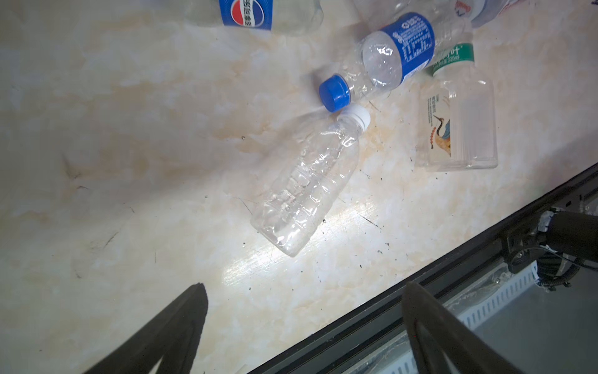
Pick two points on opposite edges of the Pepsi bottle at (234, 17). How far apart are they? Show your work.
True span ≈ 13.7 cm
Edge pixels: (185, 17), (322, 17)
Apparent span = 322 - 185 = 137 px
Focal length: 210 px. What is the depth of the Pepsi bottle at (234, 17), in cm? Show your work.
Depth = focal length × true span / apparent span = 210 × 13.7 / 137 = 21.0 cm
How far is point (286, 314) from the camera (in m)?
0.241
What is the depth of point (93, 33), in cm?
17.4
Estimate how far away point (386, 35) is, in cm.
19.5
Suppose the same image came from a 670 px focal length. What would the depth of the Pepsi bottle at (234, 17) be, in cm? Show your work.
Depth = focal length × true span / apparent span = 670 × 13.7 / 137 = 67.0 cm
